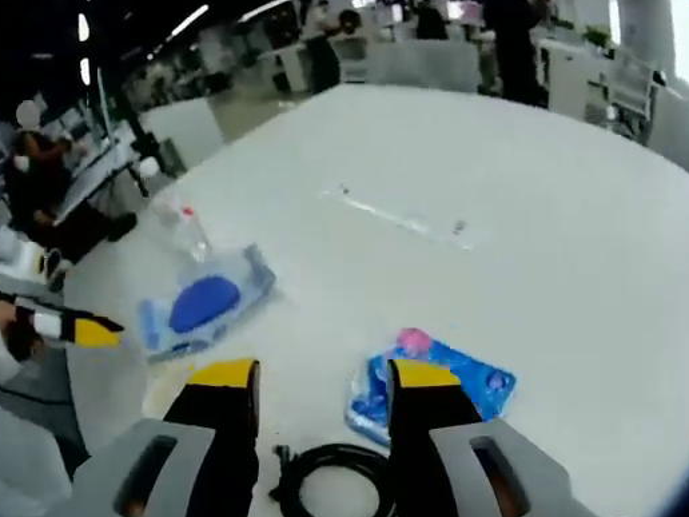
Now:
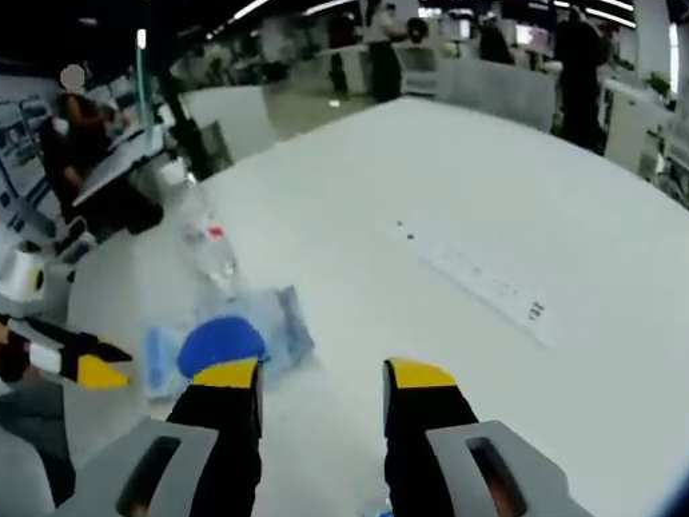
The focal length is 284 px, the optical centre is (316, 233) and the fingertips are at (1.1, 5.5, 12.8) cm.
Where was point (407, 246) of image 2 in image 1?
[355, 206]
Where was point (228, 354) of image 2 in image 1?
[210, 308]
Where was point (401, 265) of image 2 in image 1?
[348, 218]
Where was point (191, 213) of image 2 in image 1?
[167, 198]
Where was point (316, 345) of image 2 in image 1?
[278, 278]
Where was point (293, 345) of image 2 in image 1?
[260, 281]
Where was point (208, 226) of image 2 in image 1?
[181, 206]
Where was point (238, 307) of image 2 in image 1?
[213, 269]
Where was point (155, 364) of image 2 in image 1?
[150, 329]
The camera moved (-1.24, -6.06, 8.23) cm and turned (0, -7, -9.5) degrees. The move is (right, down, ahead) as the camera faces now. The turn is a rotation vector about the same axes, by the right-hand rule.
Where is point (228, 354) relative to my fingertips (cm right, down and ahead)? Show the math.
Match in image 1: (210, 308)
Lens distortion: too large to triangulate
Estimated depth ≈ 27.7 cm
Right of the camera ≈ -9.5 cm
Down from the camera ≈ 13.1 cm
Offset = (right, down, depth) - fingertips = (-9.5, 13.1, 27.7) - (1.1, 5.5, 12.8) = (-10.6, 7.6, 14.9) cm
If I closed now, would that point be between the fingertips? no
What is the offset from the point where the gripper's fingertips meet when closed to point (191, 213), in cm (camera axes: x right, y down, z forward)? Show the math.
Match in image 1: (167, 198)
Lens distortion: too large to triangulate
Estimated depth ≈ 31.1 cm
Right of the camera ≈ -14.7 cm
Down from the camera ≈ -2.5 cm
Offset = (right, down, depth) - fingertips = (-14.7, -2.5, 31.1) - (1.1, 5.5, 12.8) = (-15.8, -8.0, 18.3) cm
If I closed now, would that point be between the fingertips? no
